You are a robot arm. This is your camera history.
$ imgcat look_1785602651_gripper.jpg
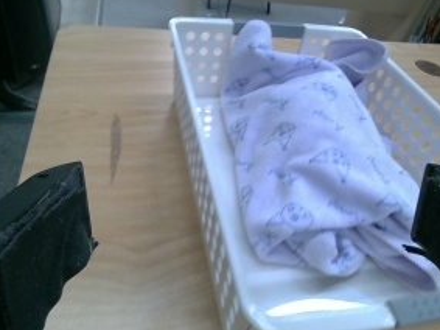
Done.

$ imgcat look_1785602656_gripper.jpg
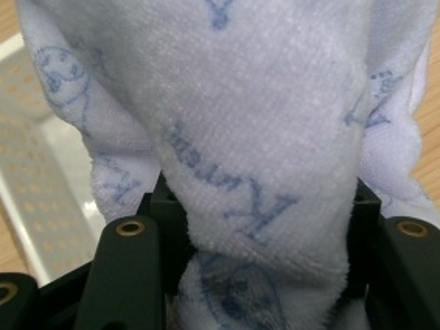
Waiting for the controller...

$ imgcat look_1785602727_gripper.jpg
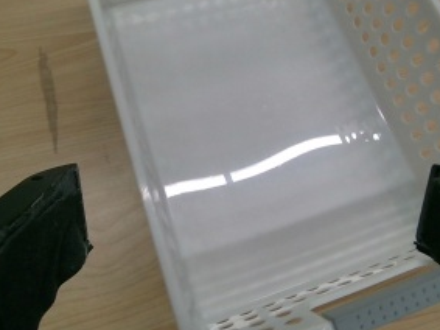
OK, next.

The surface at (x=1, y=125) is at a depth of 25.1 cm.
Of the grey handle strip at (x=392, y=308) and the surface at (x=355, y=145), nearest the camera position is the grey handle strip at (x=392, y=308).
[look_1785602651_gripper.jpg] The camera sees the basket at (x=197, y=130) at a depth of 21.3 cm.
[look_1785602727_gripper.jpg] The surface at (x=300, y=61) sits 29.0 cm from the camera.
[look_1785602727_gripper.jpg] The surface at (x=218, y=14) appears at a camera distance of 29.8 cm.
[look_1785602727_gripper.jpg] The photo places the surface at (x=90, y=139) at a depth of 25.4 cm.
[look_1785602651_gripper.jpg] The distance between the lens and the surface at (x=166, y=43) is 46.1 cm.
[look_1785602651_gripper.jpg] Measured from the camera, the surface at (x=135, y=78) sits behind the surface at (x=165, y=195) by 11.2 cm.
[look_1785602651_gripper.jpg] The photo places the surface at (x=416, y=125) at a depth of 29.9 cm.
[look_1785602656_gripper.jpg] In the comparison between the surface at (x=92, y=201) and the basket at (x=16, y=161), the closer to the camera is the basket at (x=16, y=161).
